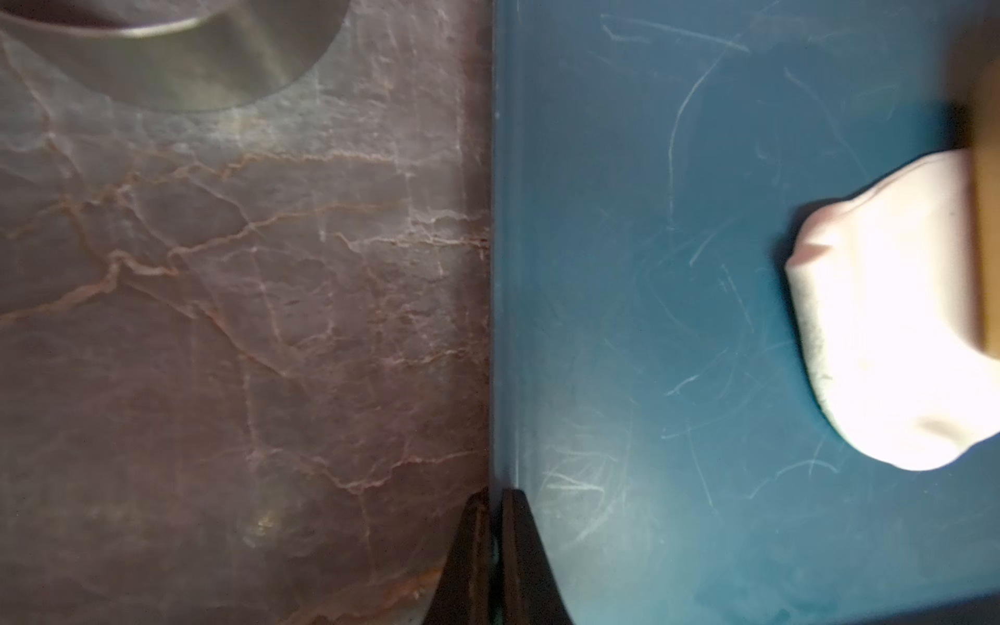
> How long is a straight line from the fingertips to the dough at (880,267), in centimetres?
13.6
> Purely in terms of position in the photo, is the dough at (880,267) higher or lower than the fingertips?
higher
